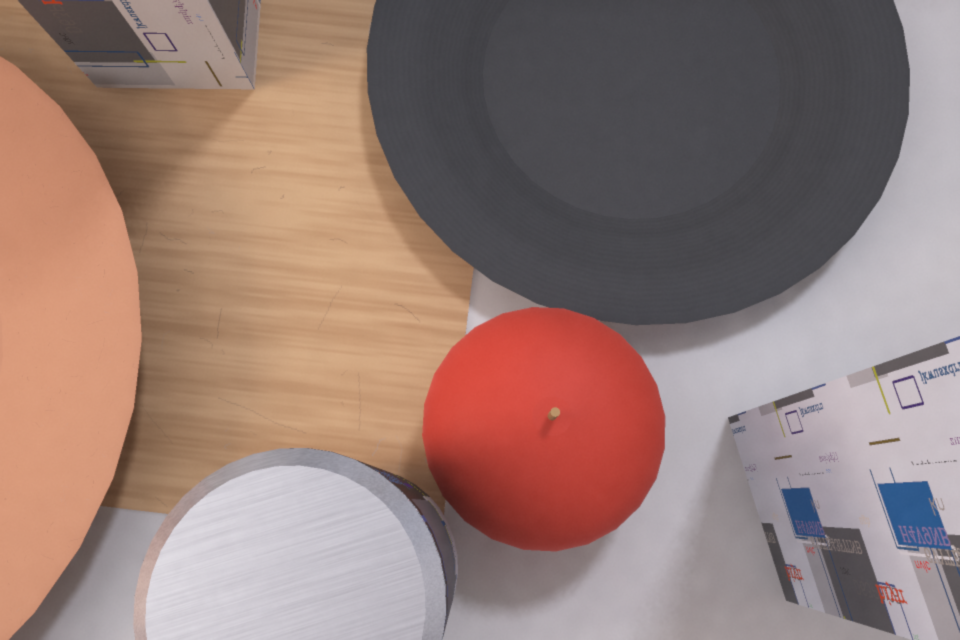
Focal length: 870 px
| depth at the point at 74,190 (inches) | 12.1 |
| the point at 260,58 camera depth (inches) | 13.4 |
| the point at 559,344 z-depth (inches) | 9.8 |
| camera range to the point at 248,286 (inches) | 12.6 |
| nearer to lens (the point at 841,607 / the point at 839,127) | point at 841,607 |
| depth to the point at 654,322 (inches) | 11.8 |
